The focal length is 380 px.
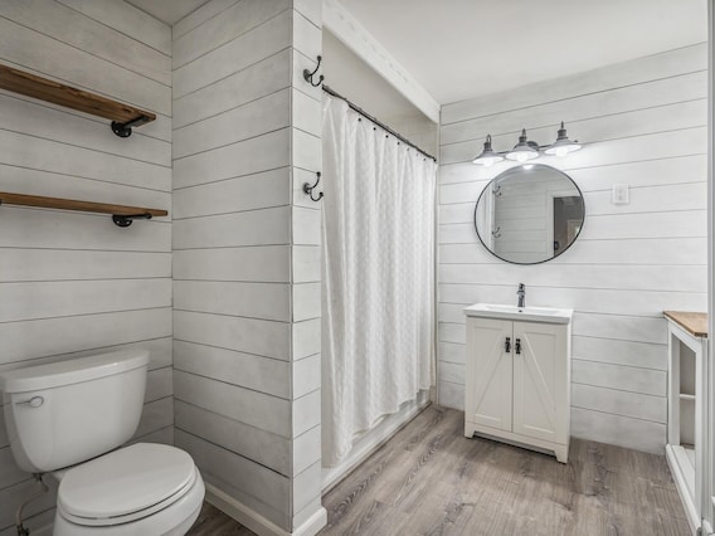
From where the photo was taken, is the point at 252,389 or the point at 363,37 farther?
the point at 363,37

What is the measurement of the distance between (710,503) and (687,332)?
663 millimetres

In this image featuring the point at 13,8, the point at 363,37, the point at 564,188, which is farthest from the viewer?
the point at 564,188

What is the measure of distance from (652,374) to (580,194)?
120 cm

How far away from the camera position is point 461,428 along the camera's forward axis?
261cm

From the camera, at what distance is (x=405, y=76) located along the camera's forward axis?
250 centimetres

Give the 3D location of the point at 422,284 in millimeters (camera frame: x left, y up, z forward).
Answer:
(-495, -128, 2841)

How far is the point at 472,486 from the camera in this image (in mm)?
1948

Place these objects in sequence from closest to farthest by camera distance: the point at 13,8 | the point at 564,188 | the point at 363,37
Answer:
the point at 13,8 → the point at 363,37 → the point at 564,188

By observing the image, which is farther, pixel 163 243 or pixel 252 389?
pixel 163 243

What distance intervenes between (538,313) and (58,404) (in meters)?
2.36

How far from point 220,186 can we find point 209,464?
1333 mm

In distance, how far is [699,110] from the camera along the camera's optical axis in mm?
2105

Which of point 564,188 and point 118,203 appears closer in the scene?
point 118,203

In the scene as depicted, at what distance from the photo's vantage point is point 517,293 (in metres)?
2.62

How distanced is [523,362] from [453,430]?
721 millimetres

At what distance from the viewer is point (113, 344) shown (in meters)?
1.83

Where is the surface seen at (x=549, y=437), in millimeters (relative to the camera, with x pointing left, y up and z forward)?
(-1132, -995, 2180)

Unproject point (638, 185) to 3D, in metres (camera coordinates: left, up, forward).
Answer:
(-1.74, 0.51, 2.27)

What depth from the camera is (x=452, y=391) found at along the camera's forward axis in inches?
117

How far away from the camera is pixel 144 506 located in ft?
3.89

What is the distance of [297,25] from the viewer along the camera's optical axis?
155 centimetres

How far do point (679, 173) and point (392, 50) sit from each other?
1849 mm
